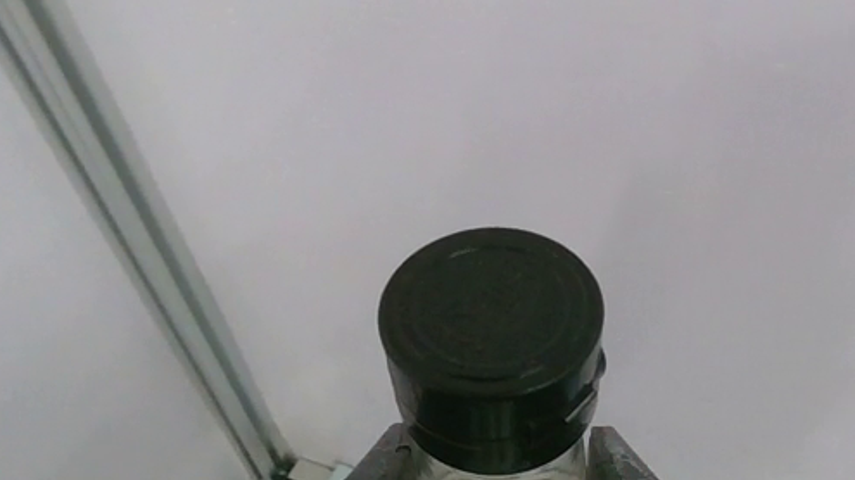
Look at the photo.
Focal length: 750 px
<question>Let me know whether the black cap exceeds 1.8 centimeters in width. Answer yes or no.</question>
<answer>Yes.</answer>
<question>How far does the camera sit from the black cap? Report lengths in centimetres.</question>
<answer>10.8</answer>
